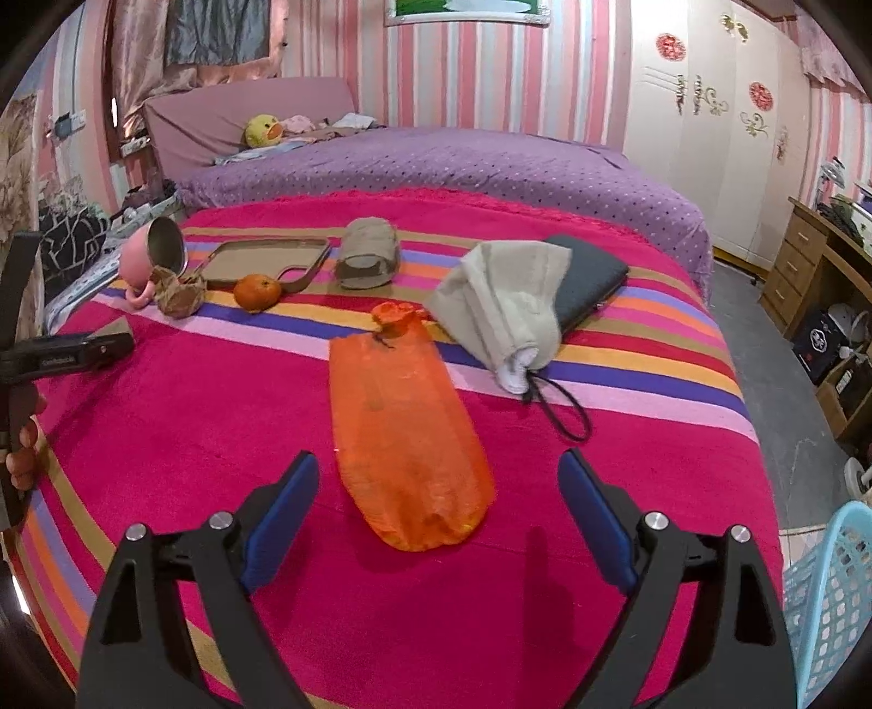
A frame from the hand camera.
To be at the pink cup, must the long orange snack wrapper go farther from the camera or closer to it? farther
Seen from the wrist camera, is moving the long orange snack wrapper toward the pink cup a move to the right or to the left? left
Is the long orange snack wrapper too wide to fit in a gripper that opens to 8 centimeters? no
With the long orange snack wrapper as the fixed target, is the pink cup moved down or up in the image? down
